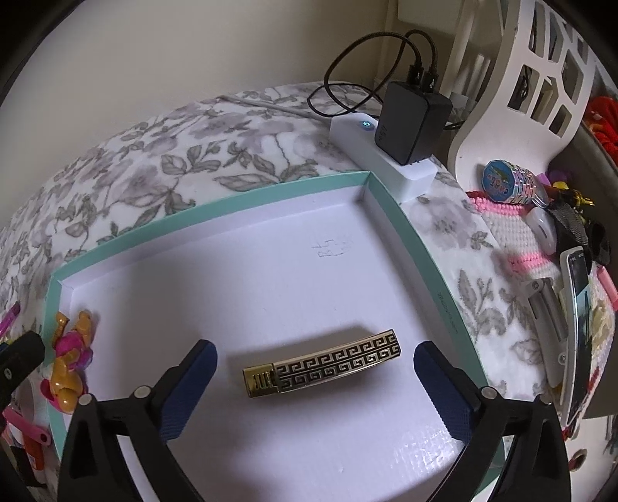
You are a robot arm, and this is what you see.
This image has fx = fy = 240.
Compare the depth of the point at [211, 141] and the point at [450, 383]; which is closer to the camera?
point at [450, 383]

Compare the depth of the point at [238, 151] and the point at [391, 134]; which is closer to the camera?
point at [391, 134]

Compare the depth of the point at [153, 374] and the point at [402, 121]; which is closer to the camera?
point at [153, 374]

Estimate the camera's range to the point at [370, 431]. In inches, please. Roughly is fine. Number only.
4

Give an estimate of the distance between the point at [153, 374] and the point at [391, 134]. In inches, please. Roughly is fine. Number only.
10

